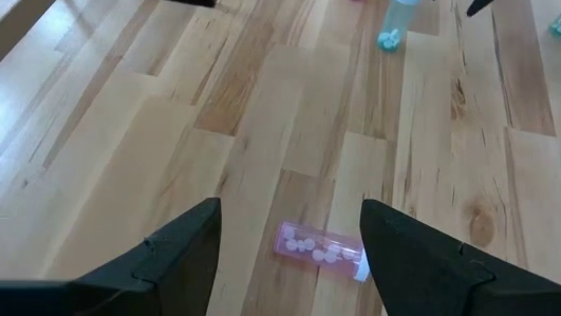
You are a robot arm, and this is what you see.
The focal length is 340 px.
how far away is the pink bottle at pixel (320, 247) from the spot at pixel (328, 276)
Tell me briefly.
approx 2.0 centimeters
how far away is the spot at pixel (55, 126) from the spot at pixel (530, 159)
Tell me briefly.
approx 40.1 centimeters
how far away is the spot at pixel (336, 314) from the spot at pixel (460, 260)
Tell me briefly.
approx 17.5 centimeters
how far away is the spot at pixel (19, 144) from the spot at pixel (531, 59)
Tell me briefly.
approx 48.1 centimeters
